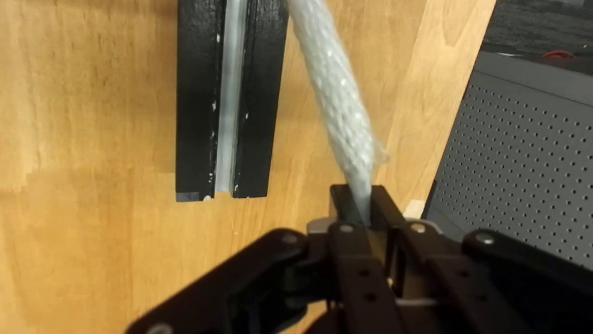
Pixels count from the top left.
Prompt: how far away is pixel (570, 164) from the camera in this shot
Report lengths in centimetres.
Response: around 81.2 centimetres

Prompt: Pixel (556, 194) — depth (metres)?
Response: around 0.840 metres

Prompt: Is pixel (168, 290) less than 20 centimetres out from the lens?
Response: no

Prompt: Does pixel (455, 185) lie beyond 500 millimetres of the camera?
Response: yes

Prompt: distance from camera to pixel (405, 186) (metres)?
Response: around 0.422 metres

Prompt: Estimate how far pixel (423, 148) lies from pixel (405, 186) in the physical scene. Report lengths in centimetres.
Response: around 4.4 centimetres

